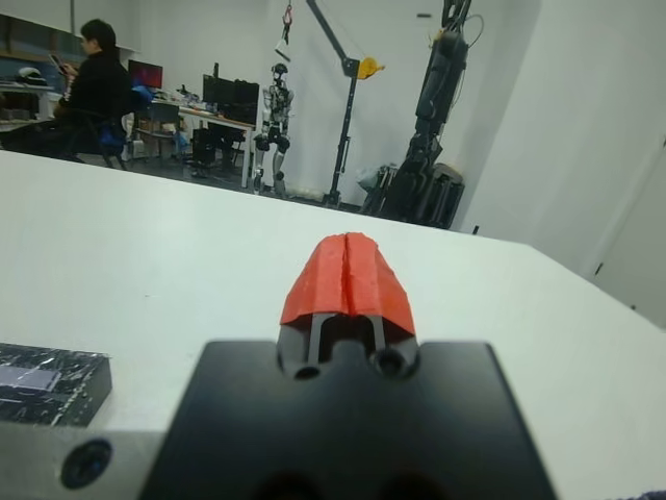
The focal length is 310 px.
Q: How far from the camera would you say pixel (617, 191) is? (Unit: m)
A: 2.20 m
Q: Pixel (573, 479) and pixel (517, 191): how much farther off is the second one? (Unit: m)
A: 2.17 m
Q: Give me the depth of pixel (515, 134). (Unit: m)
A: 2.25 m
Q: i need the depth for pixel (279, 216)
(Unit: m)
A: 0.53 m
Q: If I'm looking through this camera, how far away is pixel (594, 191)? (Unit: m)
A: 2.22 m
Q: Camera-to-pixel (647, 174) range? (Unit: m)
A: 2.09 m
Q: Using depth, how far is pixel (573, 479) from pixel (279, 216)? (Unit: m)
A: 0.48 m
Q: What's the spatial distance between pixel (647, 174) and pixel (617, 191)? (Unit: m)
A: 0.19 m
